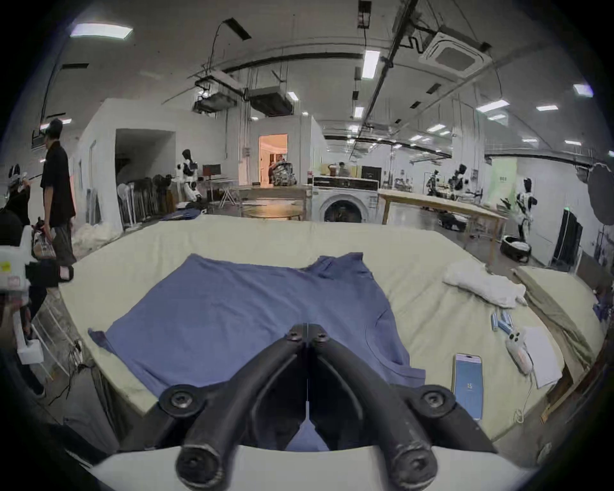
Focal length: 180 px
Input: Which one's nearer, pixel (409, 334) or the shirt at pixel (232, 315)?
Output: pixel (409, 334)
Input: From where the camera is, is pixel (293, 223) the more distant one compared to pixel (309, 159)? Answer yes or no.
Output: no
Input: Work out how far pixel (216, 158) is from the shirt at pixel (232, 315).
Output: approx. 679.6 centimeters
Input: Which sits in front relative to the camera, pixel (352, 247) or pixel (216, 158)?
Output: pixel (352, 247)
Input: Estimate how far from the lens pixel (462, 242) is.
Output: approx. 276.3 centimeters
